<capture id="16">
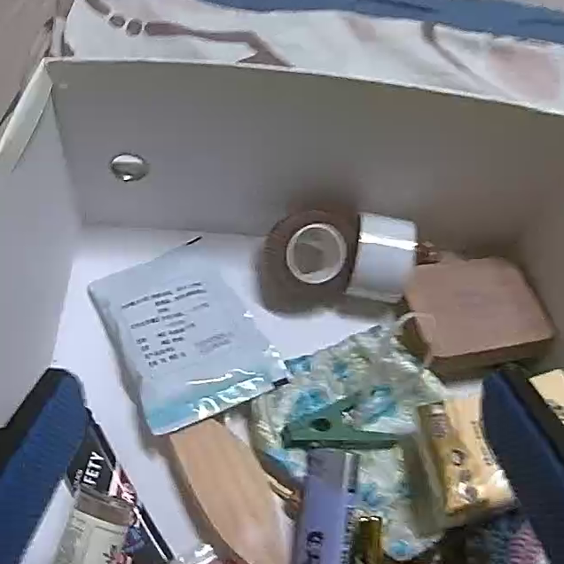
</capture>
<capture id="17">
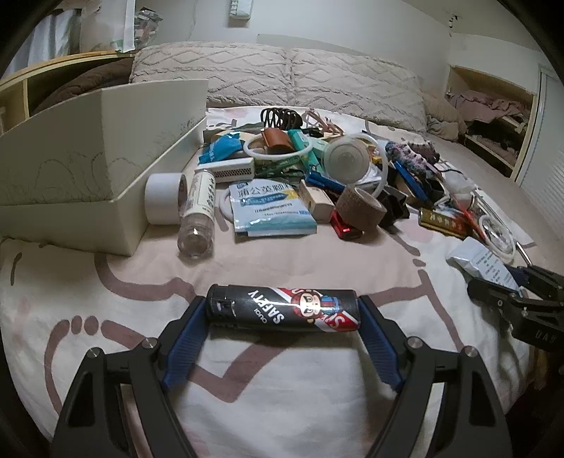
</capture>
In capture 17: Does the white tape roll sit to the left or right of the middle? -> Left.
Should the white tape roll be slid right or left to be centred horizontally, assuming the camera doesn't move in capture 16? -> Left.
